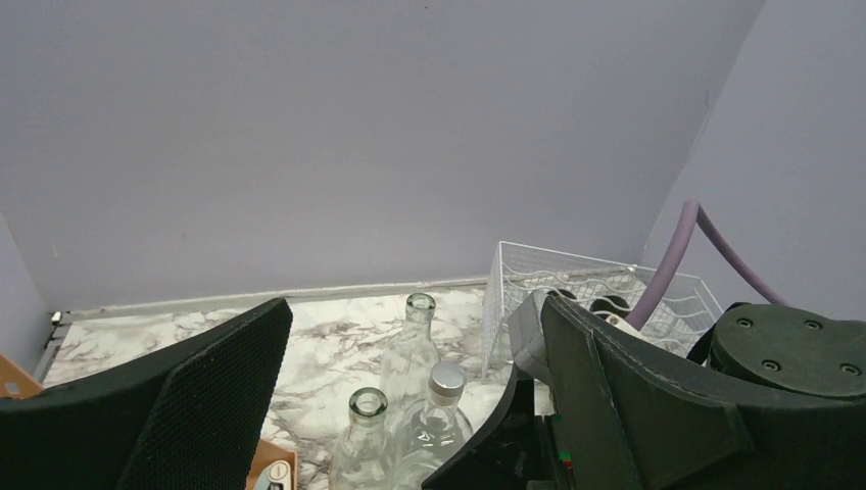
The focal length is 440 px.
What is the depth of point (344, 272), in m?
0.834
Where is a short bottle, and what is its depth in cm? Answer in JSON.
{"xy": [410, 356], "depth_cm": 46.3}
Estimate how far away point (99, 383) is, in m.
0.077
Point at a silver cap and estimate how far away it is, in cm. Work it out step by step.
Pixel: (446, 383)
Endpoints: (443, 396), (452, 362)
Size in the image = √((452 - 443)² + (396 - 362)²) = 35 px
Actual size ≈ 3.2 cm
Distance from the camera = focal length · actual size / size in the image = 440 · 3.2 / 35 = 40.2 cm
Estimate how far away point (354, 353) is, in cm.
71.4
